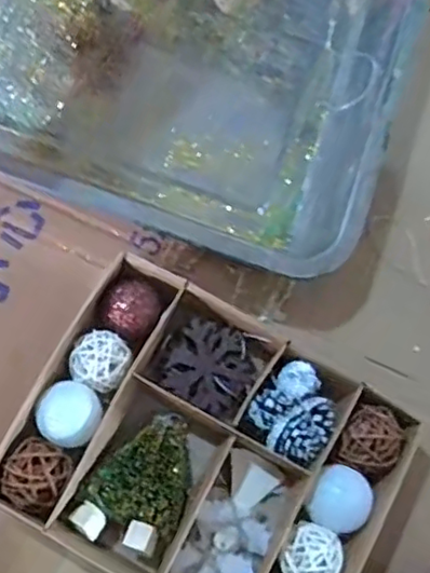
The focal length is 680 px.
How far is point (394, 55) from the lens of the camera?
0.465 m

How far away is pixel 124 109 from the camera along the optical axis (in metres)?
0.478

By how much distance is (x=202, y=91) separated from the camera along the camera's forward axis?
1.606 ft

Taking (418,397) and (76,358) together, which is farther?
(418,397)

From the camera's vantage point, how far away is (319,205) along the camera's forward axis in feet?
1.509

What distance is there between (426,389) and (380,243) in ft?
0.335

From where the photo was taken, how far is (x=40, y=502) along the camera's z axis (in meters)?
0.378

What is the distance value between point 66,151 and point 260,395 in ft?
0.684

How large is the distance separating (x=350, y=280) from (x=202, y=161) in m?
0.129

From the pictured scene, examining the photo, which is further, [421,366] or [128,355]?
[421,366]

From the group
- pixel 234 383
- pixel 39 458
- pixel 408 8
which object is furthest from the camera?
pixel 408 8

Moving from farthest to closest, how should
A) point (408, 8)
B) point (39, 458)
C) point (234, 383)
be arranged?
point (408, 8) > point (234, 383) > point (39, 458)

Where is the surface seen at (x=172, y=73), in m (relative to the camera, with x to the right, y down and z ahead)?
(-0.031, -0.148, 0.490)

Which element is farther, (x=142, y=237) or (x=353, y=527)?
(x=142, y=237)

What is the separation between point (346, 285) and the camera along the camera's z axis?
0.469 metres

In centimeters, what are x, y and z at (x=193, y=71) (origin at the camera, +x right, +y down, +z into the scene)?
(-1.6, -14.9, 49.2)

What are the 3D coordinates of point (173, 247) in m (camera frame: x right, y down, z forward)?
(-0.028, -0.026, 0.458)

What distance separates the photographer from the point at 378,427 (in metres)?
0.404

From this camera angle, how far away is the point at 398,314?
466 millimetres

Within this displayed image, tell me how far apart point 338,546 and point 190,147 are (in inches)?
10.81

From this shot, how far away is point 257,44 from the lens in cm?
50.5

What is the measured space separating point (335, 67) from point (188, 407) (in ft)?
0.867

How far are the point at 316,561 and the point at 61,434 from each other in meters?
0.162
